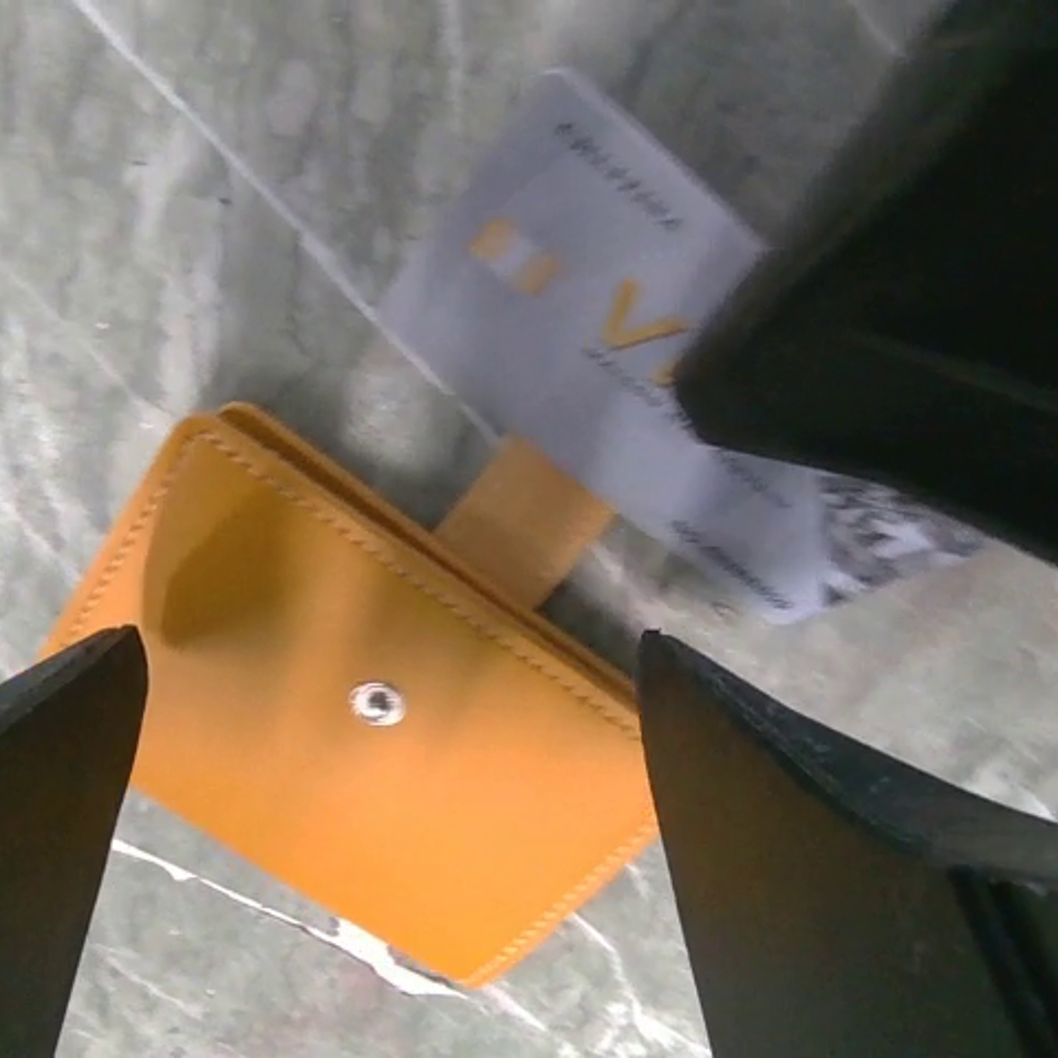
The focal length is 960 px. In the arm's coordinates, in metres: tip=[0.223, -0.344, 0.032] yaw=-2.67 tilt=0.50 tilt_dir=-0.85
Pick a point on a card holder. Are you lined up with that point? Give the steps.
Card holder: at (386, 743)
Where the gripper would land: (393, 631)
Gap right in the image ≈ -0.002 m
Gap up in the image ≈ -0.023 m
Image right, in the arm's axes = (cos(yaw), sin(yaw)) = (cos(-2.67), sin(-2.67)) = (-0.891, -0.454)
Image up, in the arm's axes = (-sin(yaw), cos(yaw)) = (0.454, -0.891)
Move = gap right × image right + gap up × image up = -0.002 × (-0.891, -0.454) + (-0.023) × (0.454, -0.891) = (-0.009, 0.021) m
New position = tip + move = (0.223, -0.344) + (-0.009, 0.021) = (0.214, -0.323) m
Distance to move = √((-0.009)² + 0.021²) = 0.023 m
Lined up (within 0.02 m)? 0.023 ≥ 0.02, so no
